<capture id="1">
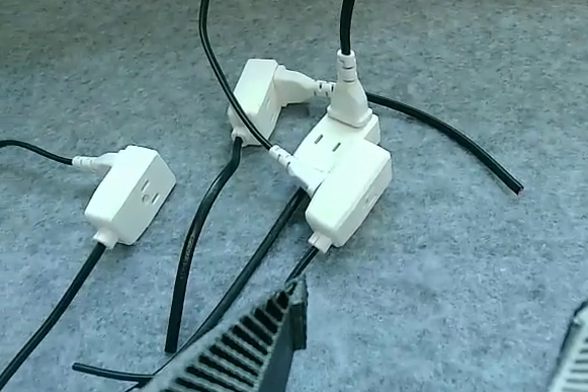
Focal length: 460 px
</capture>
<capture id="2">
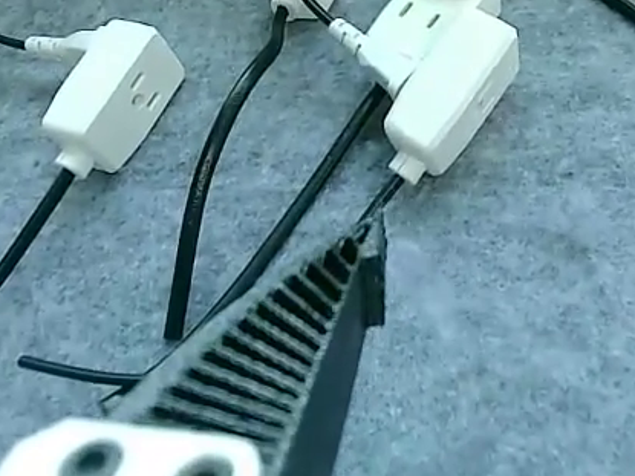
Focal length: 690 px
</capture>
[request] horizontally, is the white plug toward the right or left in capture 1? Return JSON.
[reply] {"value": "left"}
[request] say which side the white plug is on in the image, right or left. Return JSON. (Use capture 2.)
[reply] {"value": "left"}
